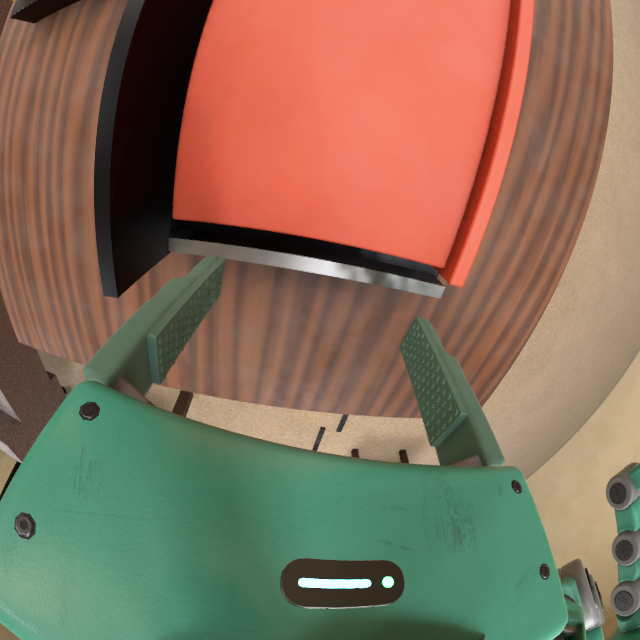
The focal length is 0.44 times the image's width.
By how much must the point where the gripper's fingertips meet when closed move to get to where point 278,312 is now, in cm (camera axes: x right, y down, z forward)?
(-3.5, 0.1, 9.4)

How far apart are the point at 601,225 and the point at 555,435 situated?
2.32 m

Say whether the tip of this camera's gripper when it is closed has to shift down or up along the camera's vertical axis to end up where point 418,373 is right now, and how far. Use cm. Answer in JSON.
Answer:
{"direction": "down", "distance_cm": 3.3}

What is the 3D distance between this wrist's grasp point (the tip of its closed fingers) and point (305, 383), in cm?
16.0

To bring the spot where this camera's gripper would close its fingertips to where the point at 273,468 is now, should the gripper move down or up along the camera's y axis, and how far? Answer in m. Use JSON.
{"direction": "down", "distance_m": 0.032}

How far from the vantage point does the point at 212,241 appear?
17.1 cm

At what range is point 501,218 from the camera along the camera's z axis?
0.20 meters

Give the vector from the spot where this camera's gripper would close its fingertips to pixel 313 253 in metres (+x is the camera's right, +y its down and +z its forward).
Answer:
(-0.004, -0.038, 0.041)

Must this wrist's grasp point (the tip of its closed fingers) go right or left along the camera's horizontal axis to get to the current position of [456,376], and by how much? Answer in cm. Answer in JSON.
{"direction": "right", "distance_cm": 5.8}

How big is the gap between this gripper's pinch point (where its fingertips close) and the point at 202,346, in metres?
0.16

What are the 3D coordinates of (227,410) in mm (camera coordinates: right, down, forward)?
(-524, 512, 1469)

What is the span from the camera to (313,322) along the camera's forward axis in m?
0.25

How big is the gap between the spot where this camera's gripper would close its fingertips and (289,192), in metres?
0.06

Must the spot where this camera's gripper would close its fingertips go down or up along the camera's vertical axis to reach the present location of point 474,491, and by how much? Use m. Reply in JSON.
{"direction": "down", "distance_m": 0.045}

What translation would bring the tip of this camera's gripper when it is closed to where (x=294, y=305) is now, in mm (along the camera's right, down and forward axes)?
(-21, -5, 91)

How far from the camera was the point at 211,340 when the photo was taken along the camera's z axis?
0.25m

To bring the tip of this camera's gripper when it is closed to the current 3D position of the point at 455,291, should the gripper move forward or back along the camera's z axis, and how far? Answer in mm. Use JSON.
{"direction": "forward", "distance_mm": 89}

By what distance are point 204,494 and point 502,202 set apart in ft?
0.87

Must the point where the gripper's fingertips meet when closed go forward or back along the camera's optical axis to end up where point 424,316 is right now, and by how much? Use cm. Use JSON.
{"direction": "forward", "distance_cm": 10.2}

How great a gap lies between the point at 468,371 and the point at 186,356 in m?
0.31
